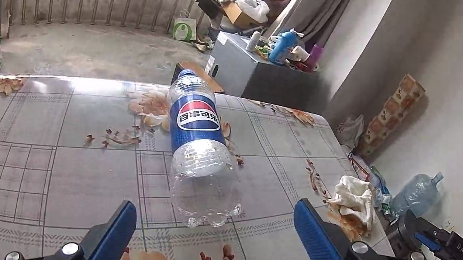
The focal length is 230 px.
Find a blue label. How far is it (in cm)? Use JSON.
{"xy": [193, 114], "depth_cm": 24.8}
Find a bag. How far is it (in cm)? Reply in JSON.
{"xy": [185, 26], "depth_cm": 192.9}
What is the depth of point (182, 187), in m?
0.195
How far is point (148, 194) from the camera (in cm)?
22.6
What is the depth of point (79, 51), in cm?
125.8
